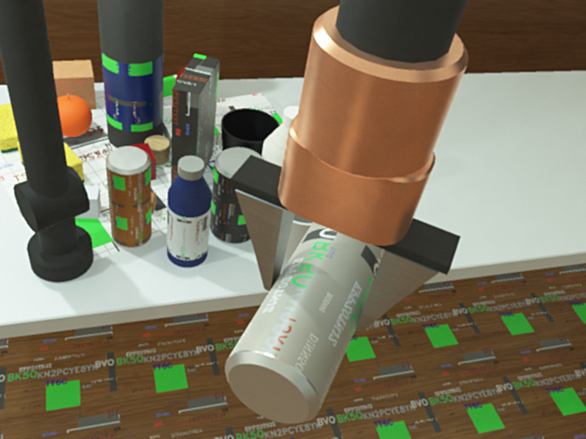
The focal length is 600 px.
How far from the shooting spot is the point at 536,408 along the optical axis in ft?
5.13

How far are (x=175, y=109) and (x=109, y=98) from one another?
0.483ft

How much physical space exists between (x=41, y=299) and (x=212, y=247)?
0.23m

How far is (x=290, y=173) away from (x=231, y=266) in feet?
1.73

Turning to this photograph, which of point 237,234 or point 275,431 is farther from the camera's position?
point 275,431

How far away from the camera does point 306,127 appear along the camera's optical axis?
0.809 ft

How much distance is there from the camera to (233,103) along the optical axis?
1.03 m

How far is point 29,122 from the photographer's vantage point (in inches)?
22.80

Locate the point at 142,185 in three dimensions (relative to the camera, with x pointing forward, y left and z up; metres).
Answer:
(0.716, 0.182, 0.041)

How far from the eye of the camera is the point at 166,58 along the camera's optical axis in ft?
4.28

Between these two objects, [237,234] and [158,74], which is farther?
[158,74]

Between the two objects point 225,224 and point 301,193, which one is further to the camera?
point 225,224

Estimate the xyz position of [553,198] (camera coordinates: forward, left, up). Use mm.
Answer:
(1004, -430, 35)

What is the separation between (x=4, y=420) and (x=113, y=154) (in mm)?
916

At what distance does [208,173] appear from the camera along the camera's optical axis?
0.92 meters

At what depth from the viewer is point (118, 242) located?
77.6 cm

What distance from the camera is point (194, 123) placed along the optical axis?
2.613ft

